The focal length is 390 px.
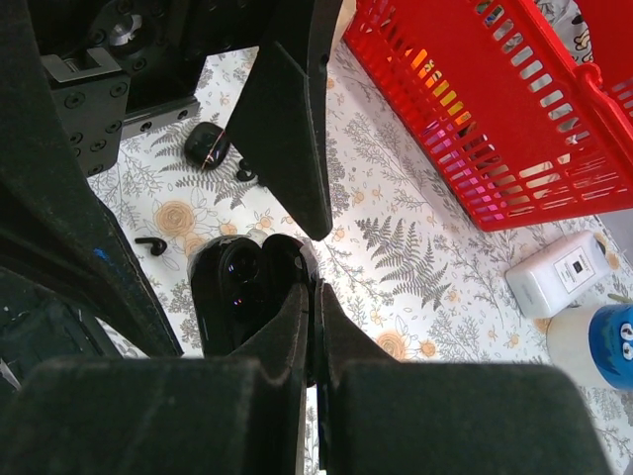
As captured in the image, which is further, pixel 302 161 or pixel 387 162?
pixel 387 162

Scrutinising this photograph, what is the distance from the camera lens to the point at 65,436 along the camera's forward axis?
0.030 metres

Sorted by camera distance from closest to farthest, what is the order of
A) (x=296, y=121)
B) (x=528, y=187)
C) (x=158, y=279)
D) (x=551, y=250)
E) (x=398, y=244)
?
(x=296, y=121) → (x=158, y=279) → (x=528, y=187) → (x=398, y=244) → (x=551, y=250)

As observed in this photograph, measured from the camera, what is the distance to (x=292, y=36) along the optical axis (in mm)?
153

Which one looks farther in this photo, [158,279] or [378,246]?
[378,246]

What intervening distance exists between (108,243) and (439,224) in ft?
1.612

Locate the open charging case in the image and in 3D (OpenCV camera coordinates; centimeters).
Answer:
(242, 287), at (-2.8, 1.7, 14.6)

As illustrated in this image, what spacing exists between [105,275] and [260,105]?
106 millimetres

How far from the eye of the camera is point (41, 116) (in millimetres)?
85

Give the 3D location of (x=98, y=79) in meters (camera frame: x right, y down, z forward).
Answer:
(-0.067, -0.050, 0.119)

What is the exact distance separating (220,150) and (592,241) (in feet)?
1.820

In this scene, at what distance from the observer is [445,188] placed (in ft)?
1.834

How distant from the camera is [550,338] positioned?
21.92 inches

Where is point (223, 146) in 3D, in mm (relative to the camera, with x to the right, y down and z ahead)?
(-104, -105, 429)

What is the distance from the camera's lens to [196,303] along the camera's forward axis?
148mm

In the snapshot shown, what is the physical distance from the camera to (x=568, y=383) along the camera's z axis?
0.033 metres

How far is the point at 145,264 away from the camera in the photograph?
1.289 ft

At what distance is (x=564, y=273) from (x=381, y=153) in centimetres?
30.8
